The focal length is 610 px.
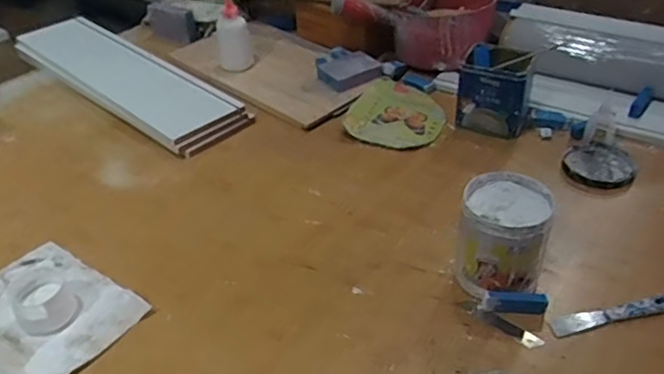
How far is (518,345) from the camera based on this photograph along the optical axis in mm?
665

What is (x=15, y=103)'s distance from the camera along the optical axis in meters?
1.074

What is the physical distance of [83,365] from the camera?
64.9 cm

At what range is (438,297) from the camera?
72.2cm

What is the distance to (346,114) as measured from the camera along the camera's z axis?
1023 mm

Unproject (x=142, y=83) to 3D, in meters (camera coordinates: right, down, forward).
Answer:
(-0.358, -0.195, 1.162)

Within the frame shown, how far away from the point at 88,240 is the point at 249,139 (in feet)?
1.009

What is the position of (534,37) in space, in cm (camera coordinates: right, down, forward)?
(36.7, -27.2, 111.7)

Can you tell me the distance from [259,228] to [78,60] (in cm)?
64.1

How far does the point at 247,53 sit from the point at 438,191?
1.668ft

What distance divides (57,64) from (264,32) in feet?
1.360

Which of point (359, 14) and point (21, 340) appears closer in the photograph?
point (21, 340)

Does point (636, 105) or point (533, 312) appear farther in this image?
point (636, 105)

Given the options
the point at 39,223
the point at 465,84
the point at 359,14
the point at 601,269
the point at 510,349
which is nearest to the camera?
the point at 510,349

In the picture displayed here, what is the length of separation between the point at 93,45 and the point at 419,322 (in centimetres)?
87.6

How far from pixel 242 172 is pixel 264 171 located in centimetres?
3.3

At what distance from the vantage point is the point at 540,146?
3.172ft

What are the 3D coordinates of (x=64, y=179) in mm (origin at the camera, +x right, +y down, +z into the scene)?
(-391, -11, 899)

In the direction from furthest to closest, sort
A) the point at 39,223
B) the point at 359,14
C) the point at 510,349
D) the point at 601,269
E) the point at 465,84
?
the point at 359,14
the point at 465,84
the point at 39,223
the point at 601,269
the point at 510,349

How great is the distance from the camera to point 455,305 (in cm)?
71.2

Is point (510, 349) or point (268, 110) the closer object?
point (510, 349)

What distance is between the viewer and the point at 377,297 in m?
0.726

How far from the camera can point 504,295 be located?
68.3 cm
